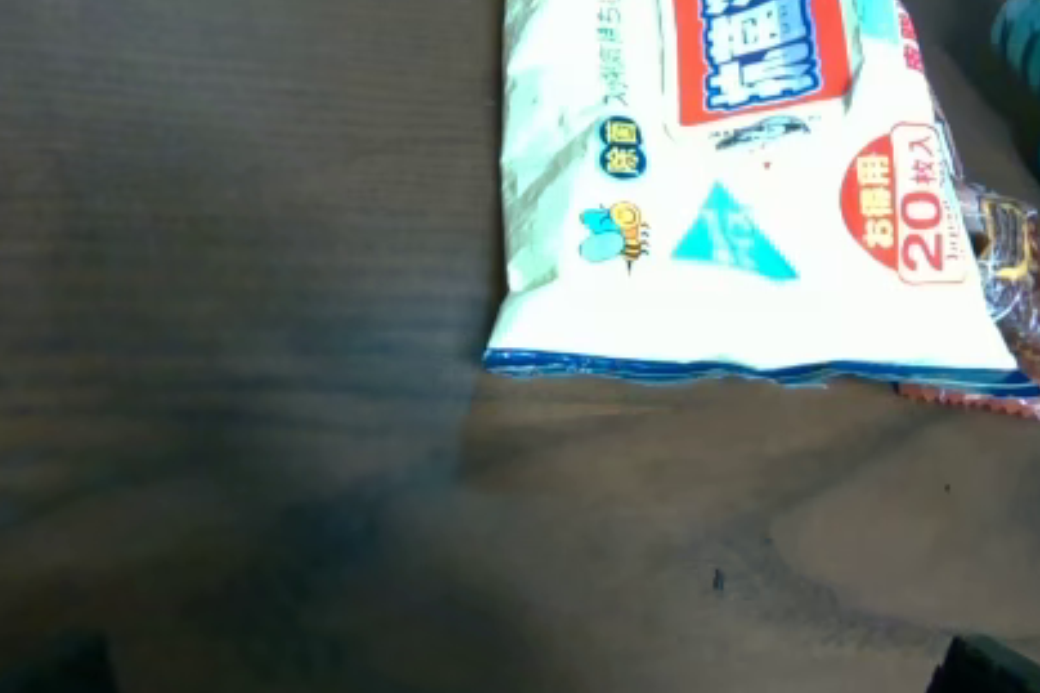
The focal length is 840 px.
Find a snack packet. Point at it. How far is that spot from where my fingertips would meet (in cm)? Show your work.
Where the fingertips would meet: pixel (509, 682), depth ≈ 9.5 cm
Snack packet: pixel (737, 238), depth ≈ 19.2 cm
Forward = object depth − fingertip depth = 19.2 − 9.5 = 9.7 cm
Right of the fingertips ≈ 5.1 cm
Down from the fingertips ≈ -6.8 cm
Distance = √(forward² + right² + down²) = √(9.7² + 5.1² + (-6.8)²) = 12.9 cm
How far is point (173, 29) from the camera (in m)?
0.212
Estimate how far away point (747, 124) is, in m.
0.201
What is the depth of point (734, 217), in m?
0.193
